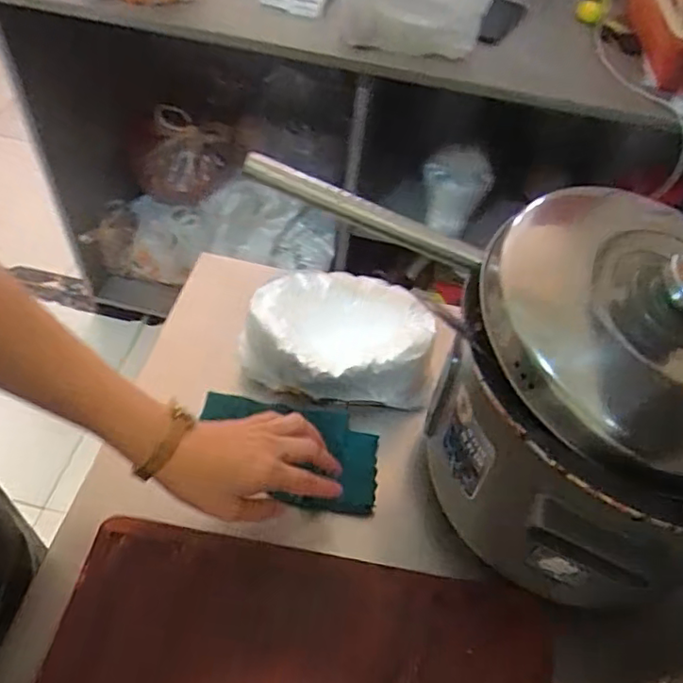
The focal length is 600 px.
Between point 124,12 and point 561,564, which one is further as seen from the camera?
point 124,12

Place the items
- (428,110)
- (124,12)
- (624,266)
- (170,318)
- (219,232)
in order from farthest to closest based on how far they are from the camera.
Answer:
(219,232) > (428,110) > (124,12) > (170,318) > (624,266)

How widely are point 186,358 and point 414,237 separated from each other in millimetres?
490

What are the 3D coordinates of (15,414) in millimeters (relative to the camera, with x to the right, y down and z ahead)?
(-341, 76, 630)

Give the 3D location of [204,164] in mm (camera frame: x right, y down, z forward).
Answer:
(-328, -423, 1440)

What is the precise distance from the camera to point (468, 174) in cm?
115.2

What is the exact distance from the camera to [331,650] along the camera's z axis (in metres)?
0.467

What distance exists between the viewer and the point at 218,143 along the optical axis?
4.732 ft

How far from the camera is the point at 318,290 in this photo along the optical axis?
619 mm

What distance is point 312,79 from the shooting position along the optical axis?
4.162ft

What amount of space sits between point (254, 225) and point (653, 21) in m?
0.845

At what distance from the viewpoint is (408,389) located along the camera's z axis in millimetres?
597

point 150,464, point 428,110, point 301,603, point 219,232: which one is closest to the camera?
point 150,464

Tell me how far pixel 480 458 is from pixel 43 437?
1.525 feet

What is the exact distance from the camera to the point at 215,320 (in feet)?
2.601

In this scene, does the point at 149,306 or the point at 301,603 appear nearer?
the point at 301,603

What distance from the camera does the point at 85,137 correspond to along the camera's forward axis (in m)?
1.522

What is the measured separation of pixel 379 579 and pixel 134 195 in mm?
1324

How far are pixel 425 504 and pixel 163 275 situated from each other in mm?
1096

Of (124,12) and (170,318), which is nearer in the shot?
(170,318)

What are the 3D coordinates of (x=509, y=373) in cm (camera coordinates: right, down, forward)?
(10.5, 2.0, 37.5)

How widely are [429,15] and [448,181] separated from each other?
0.324 meters

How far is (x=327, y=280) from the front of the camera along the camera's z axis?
2.048 feet
